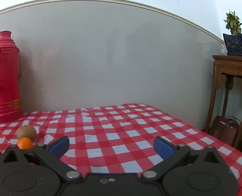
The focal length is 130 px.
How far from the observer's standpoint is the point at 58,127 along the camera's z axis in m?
0.353

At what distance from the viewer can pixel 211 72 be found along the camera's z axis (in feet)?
2.760

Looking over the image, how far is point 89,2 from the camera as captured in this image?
494 mm

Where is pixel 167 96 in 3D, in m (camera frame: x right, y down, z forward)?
(0.268, -0.014, 0.722)

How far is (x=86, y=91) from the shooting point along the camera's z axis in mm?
569

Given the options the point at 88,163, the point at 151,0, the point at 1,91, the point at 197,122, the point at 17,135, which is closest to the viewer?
the point at 88,163

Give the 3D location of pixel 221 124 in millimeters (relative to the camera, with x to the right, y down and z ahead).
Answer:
(659, 155, 642)

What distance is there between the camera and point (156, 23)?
2.048 ft

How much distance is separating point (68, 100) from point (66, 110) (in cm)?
5.5

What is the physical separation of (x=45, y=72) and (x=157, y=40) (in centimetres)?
57.8

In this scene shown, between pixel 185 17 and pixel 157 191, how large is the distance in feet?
3.222

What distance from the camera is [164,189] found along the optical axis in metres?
0.043

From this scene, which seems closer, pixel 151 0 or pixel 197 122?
pixel 151 0

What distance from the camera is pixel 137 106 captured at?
1.973 ft

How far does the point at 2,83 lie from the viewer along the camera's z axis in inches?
12.19

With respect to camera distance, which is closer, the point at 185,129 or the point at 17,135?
the point at 17,135

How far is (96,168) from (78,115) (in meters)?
0.284

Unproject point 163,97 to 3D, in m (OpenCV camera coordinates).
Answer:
(0.240, -0.006, 0.714)

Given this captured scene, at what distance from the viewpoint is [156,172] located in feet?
0.186

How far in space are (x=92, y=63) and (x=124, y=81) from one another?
17.5 centimetres

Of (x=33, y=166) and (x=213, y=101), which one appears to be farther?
(x=213, y=101)

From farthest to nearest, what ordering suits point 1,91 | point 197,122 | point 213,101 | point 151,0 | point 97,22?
point 197,122
point 213,101
point 151,0
point 97,22
point 1,91

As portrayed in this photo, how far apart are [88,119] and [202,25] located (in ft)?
3.431
